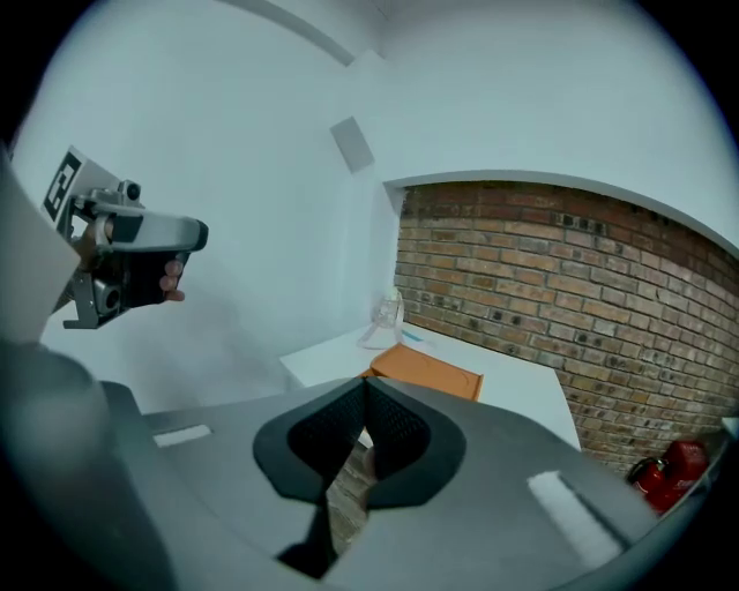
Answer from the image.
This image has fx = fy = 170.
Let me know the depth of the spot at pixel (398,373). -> About 15.2 inches.
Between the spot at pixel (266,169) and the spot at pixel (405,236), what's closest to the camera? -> Should be the spot at pixel (266,169).
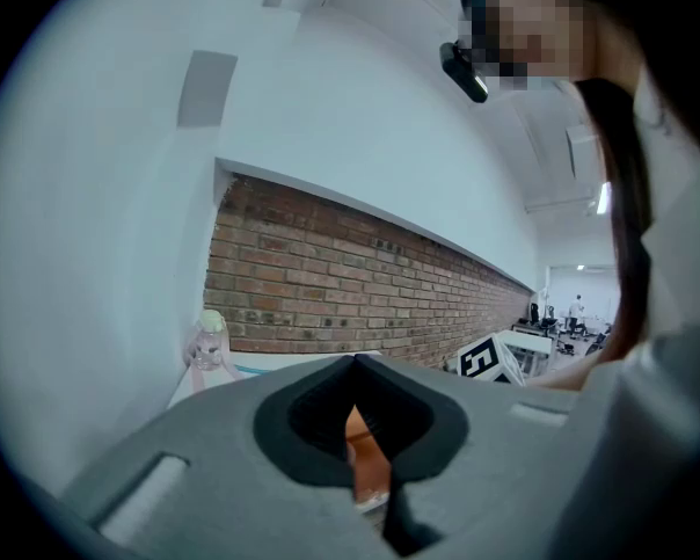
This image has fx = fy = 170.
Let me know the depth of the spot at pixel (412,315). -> About 40.8 inches.
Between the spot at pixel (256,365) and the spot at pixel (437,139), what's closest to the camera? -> Should be the spot at pixel (256,365).
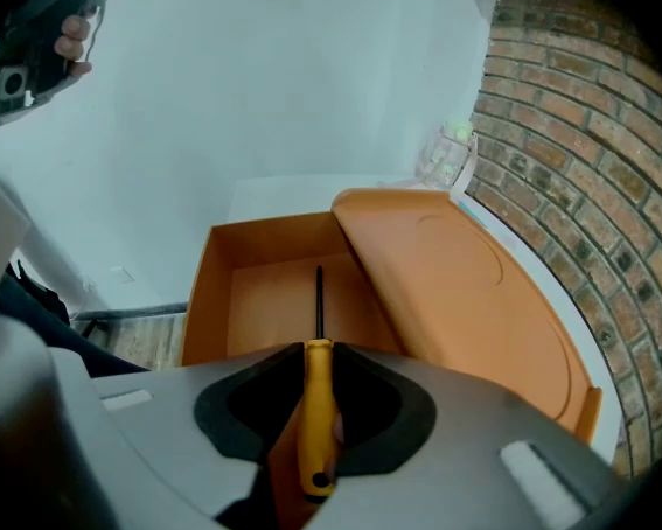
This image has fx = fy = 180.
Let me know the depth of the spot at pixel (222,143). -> About 13.6 inches.
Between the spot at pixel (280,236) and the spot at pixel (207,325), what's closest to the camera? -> Should be the spot at pixel (207,325).
